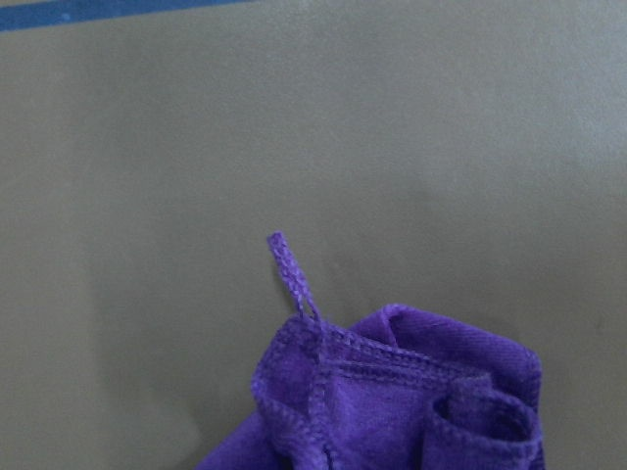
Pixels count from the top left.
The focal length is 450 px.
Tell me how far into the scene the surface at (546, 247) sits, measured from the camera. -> 0.179 m.
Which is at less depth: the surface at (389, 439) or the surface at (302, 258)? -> The surface at (389, 439).
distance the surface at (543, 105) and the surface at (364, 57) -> 0.074 m.
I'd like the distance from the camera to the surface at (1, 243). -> 0.174 m.
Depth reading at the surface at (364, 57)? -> 0.179 m.
